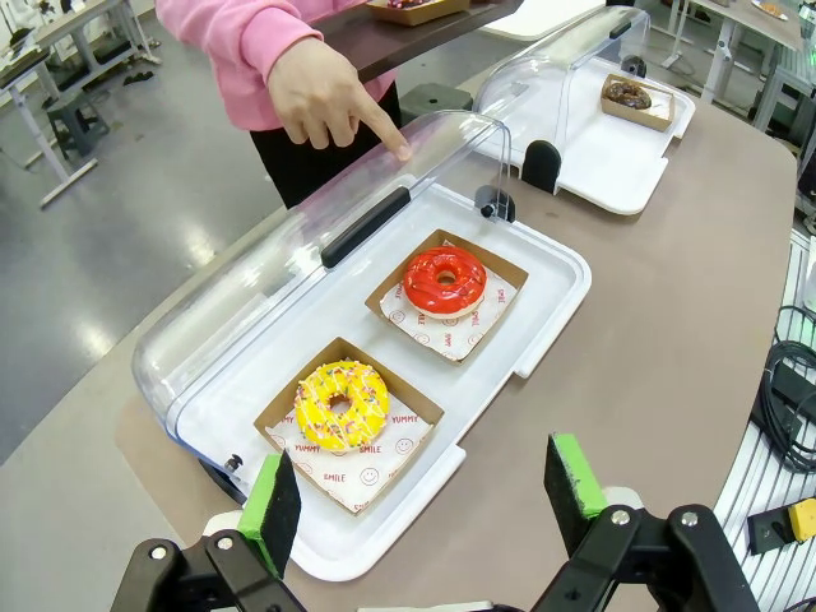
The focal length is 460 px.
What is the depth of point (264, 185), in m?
2.052
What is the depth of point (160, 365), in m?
0.307
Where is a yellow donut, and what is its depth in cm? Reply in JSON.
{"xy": [352, 381], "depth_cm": 44.5}
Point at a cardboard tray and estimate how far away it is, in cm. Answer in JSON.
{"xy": [644, 117], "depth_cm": 70.4}
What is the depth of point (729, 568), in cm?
7.0
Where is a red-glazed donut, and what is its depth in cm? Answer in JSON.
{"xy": [443, 281], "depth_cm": 52.6}
